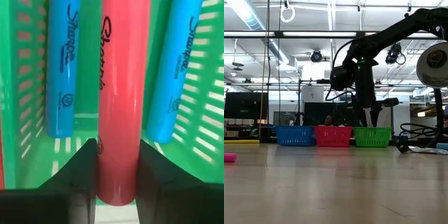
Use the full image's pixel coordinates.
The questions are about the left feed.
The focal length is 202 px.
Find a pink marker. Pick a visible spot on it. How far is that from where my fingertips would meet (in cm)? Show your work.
Where the fingertips would meet: pixel (112, 148), depth: about 10.9 cm
Pink marker: pixel (117, 93), depth: about 7.9 cm
Forward = object depth - fingertip depth = 7.9 - 10.9 = -3.0 cm
Right of the fingertips: about -0.1 cm
Down from the fingertips: about -2.6 cm
Total distance = sqrt(forward^2 + right^2 + down^2) = sqrt((-3.0)^2 + (-0.1)^2 + (-2.6)^2) = 4.0 cm
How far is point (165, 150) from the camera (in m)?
0.138
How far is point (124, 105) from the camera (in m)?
0.079
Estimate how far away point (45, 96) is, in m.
0.128
